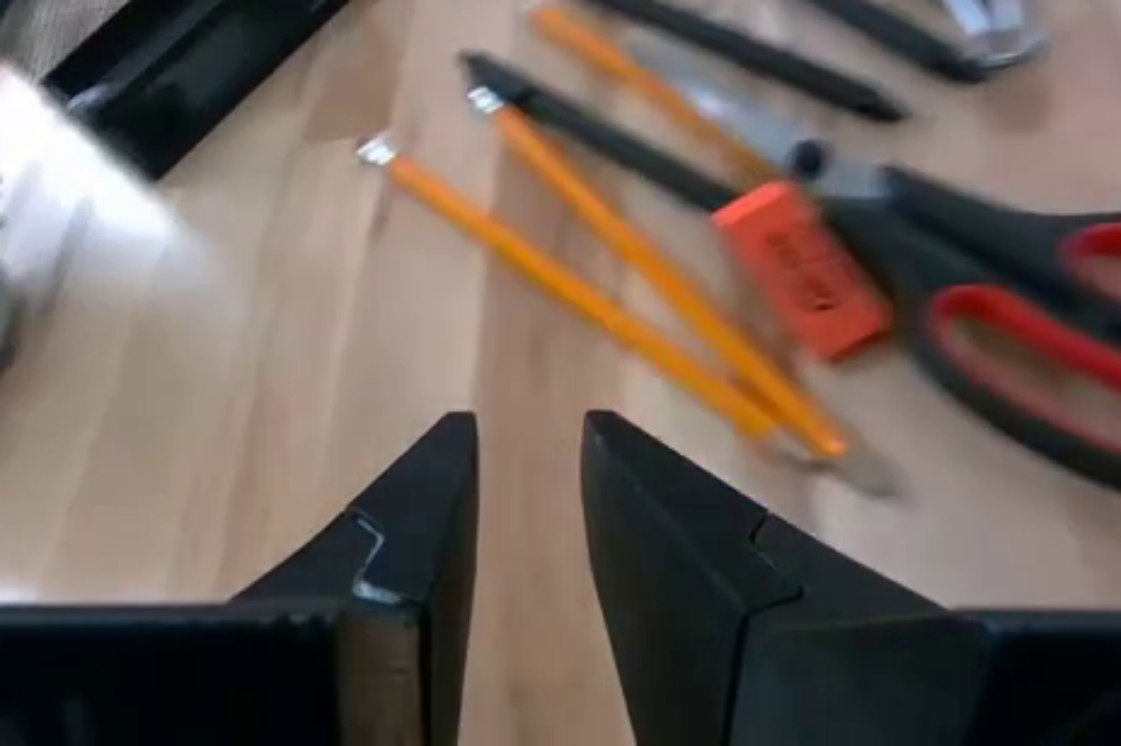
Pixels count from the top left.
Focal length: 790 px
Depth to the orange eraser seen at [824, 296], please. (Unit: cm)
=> I'd say 19.7 cm.
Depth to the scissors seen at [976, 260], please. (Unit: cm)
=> I'd say 18.5 cm.
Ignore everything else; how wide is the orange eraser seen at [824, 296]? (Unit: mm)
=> The orange eraser seen at [824, 296]: about 23 mm.
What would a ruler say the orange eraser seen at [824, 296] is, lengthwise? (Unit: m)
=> Estimated 0.049 m.
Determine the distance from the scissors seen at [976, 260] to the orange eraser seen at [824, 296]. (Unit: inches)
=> Just about 1.4 in.
